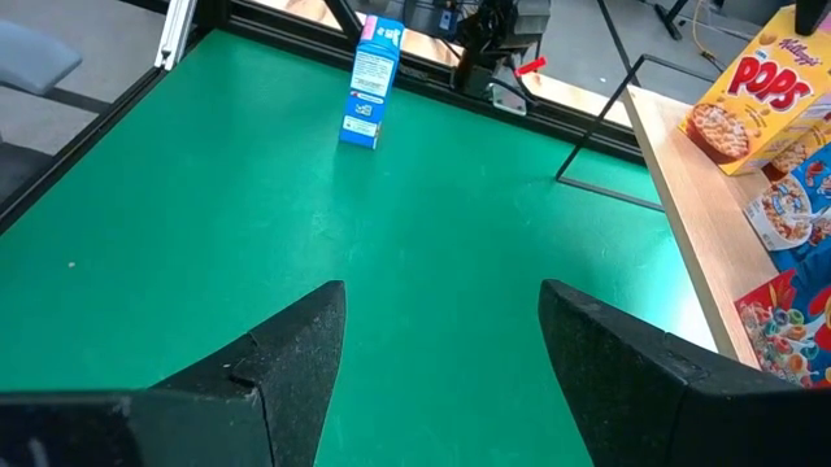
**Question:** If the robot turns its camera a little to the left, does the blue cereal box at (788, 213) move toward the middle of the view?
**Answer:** no

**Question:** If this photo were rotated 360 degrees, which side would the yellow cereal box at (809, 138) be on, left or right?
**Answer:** right

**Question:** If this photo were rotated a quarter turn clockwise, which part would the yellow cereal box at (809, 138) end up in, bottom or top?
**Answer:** bottom

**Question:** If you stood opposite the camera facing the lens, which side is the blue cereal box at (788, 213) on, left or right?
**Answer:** left

